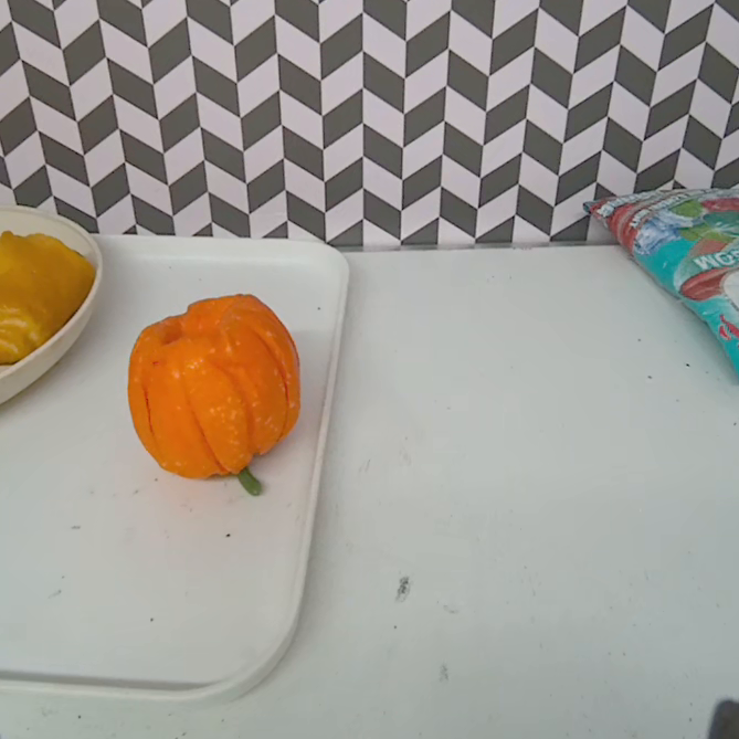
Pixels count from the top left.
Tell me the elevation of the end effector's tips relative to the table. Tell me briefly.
The drop is 12.8 centimetres.
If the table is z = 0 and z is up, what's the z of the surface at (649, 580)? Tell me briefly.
It's 0.0 centimetres up.
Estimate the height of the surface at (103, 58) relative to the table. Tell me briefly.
Its height is 9.6 centimetres.
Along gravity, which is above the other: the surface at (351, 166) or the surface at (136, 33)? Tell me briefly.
It's the surface at (136, 33).
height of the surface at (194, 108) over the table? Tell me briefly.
It's 6.9 centimetres up.
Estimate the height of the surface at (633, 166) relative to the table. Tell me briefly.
It's 3.4 centimetres up.
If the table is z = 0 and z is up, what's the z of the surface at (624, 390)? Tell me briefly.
It's 0.0 centimetres up.
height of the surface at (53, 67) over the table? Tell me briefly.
Its height is 9.2 centimetres.
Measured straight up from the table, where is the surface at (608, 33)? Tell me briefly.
Its height is 10.8 centimetres.
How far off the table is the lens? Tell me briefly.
The camera is at 22.2 centimetres.
